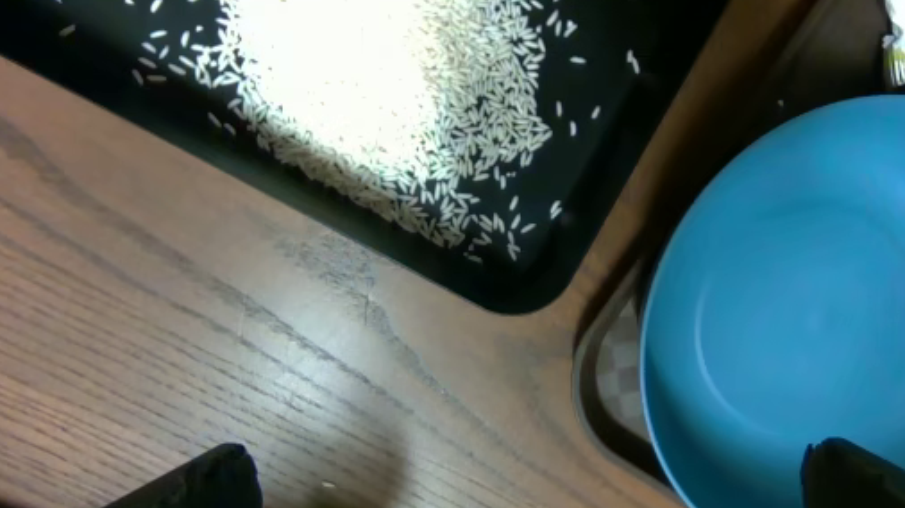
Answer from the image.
How far would my fingertips travel in a straight line to get to the black tray at pixel column 8, row 13?
A) 133 mm
B) 270 mm
-> B) 270 mm
What is the distance between the camera and the dark-blue bowl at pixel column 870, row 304?
A) 462 mm
B) 175 mm
C) 108 mm
D) 285 mm
-> D) 285 mm
How far left or right of the fingertips is the dark-blue bowl?
A) left: 170 mm
B) right: 170 mm
-> B) right: 170 mm
